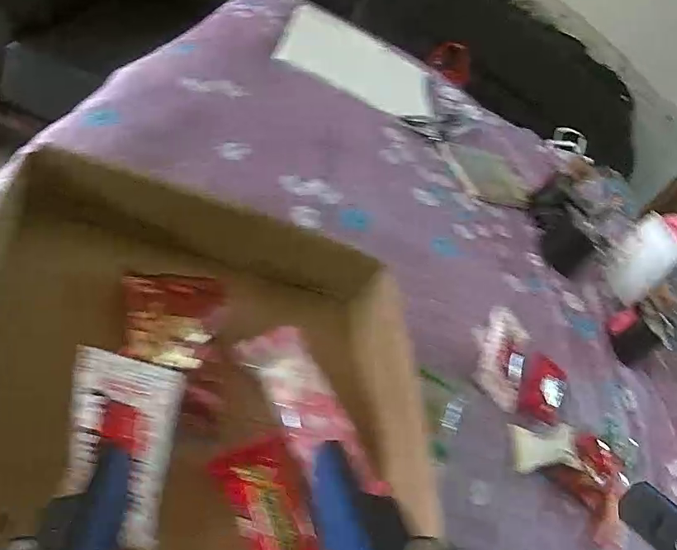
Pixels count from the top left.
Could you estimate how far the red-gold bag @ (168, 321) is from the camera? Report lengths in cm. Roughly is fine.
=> 20 cm
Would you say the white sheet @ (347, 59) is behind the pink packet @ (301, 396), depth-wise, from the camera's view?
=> yes
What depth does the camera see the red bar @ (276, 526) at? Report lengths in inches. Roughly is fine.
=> 7 in
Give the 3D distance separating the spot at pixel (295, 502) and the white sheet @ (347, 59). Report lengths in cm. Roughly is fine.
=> 50 cm
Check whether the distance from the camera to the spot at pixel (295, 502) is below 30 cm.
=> yes
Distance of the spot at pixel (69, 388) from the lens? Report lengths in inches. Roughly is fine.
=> 7 in
